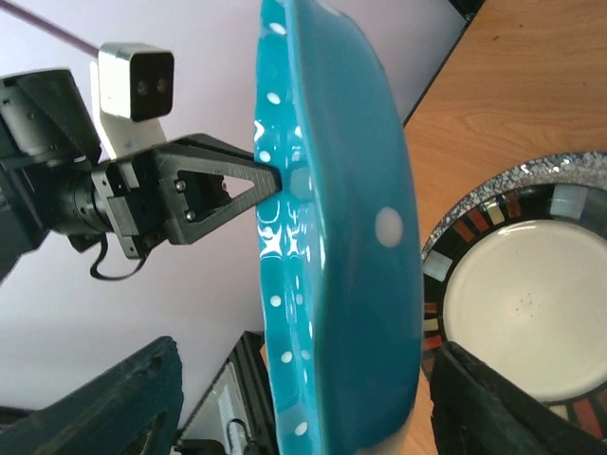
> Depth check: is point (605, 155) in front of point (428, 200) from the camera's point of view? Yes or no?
yes
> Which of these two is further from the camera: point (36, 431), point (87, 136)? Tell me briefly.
Point (87, 136) sits farther back.
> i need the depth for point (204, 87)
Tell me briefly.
0.558 metres, roughly.
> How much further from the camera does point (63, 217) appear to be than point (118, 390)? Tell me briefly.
My estimate is 0.207 metres.
